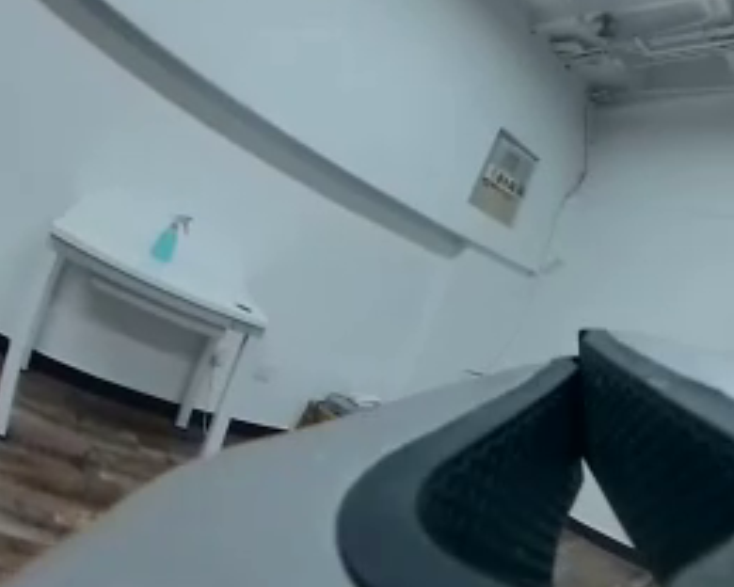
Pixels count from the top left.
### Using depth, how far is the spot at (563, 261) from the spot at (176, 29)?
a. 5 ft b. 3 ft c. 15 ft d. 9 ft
d

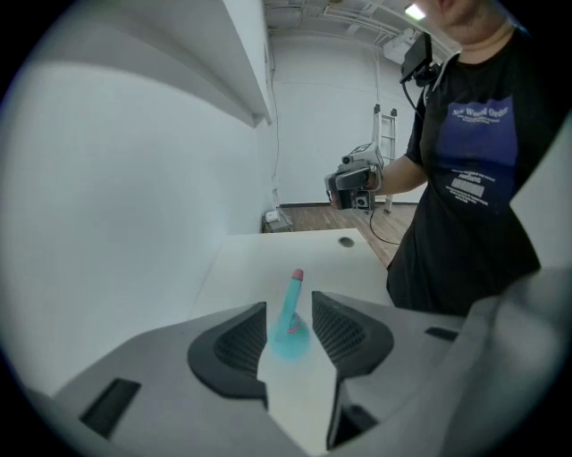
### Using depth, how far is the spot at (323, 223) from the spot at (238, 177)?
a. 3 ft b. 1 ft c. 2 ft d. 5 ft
d

